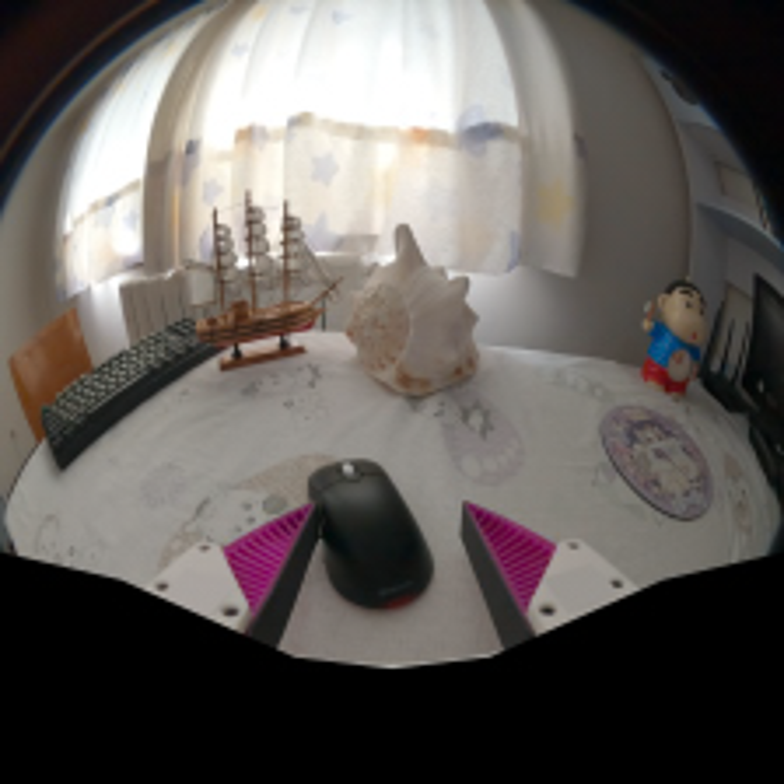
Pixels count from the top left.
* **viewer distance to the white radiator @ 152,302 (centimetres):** 64.6
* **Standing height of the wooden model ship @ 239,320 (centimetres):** 20.2
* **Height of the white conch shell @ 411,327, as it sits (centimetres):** 15.3
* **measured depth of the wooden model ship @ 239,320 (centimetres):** 36.2
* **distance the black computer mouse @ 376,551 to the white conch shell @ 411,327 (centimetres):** 25.0
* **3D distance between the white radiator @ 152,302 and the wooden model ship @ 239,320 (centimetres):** 58.9
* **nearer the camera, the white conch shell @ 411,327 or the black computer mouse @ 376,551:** black computer mouse
